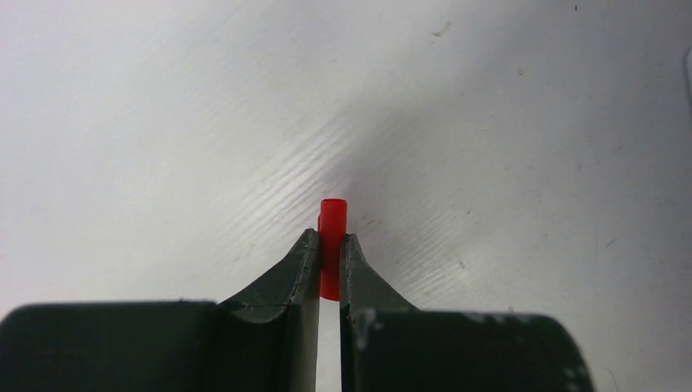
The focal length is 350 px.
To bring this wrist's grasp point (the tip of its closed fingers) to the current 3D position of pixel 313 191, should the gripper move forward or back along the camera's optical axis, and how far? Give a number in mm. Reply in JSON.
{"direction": "forward", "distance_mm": 34}

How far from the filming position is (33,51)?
0.601ft

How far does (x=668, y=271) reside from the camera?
0.577 ft

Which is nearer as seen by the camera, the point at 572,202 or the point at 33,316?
the point at 33,316

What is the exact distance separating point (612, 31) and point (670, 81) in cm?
3.6

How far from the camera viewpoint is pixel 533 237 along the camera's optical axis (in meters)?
0.18

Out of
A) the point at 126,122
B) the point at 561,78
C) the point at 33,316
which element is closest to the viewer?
the point at 33,316

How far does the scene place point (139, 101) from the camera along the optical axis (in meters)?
0.18

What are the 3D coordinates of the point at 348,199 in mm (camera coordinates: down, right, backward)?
(0, 2, -183)

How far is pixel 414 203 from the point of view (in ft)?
0.59

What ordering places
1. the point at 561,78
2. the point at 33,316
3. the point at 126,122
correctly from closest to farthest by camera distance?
the point at 33,316 → the point at 561,78 → the point at 126,122

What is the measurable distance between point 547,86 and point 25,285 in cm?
30.8

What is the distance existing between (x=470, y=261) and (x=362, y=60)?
116mm

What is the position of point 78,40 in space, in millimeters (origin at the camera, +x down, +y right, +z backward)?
(-83, -137, -180)

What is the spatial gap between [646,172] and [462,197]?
3.46 inches

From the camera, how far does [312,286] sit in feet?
0.29

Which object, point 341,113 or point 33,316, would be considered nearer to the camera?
point 33,316

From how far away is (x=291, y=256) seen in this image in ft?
0.37

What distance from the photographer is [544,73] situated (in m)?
0.17

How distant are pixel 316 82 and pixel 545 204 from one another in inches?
5.10

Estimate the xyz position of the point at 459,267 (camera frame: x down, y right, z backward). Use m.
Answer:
(0.035, 0.061, -0.185)

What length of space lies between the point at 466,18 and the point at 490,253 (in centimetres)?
11.5

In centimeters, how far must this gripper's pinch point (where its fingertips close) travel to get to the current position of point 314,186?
4.3

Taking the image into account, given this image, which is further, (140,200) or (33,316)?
(140,200)

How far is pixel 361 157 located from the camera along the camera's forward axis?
179mm

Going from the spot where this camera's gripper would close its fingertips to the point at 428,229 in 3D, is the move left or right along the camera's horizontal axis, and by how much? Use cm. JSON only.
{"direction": "right", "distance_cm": 4.8}

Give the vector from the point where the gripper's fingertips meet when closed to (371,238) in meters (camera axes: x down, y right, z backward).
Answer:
(0.003, 0.020, -0.036)
